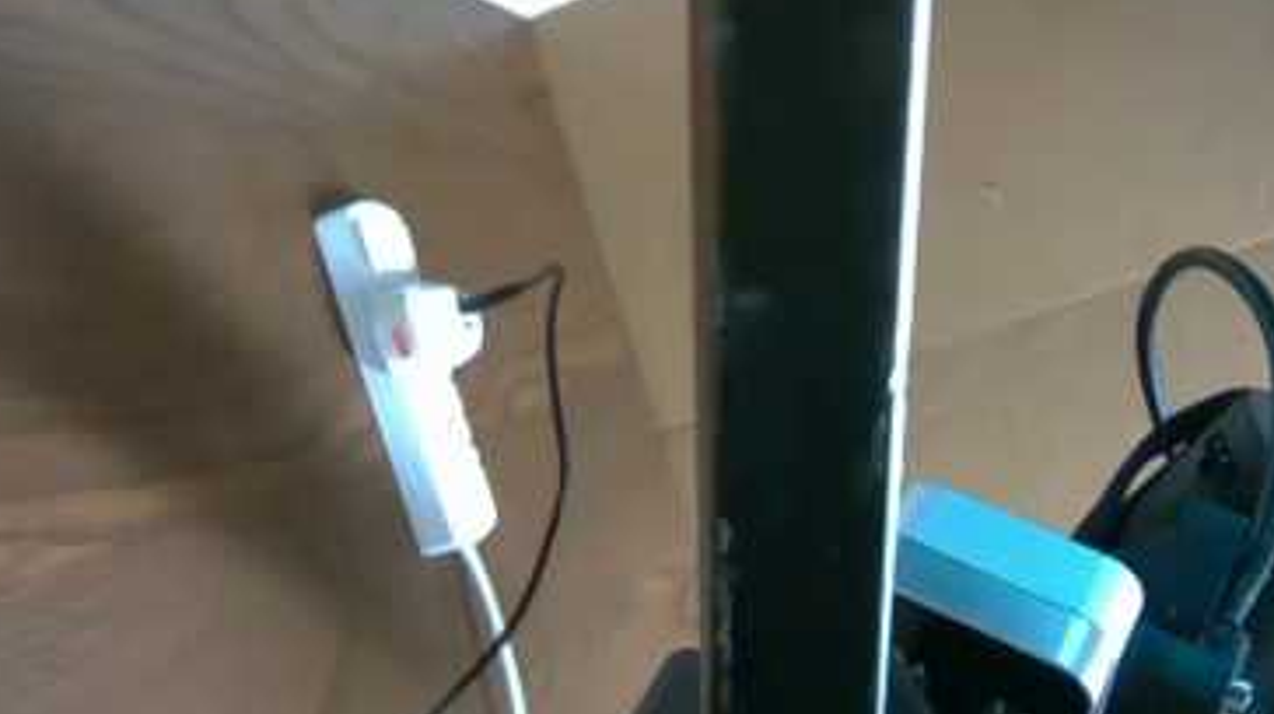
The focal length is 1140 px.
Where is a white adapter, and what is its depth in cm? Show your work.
Position in the image: (414, 337)
Opposite edges: (372, 205), (483, 537)
Size in pixels = sqrt((483 - 372)^2 + (537 - 205)^2) = 350 px
Actual size: about 20.5 cm
Depth = focal length * actual size / size in pixels = 1140 * 20.5 / 350 = 66.8 cm
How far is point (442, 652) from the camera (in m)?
0.641
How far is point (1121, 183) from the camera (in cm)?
96.5
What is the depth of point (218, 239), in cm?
56.6
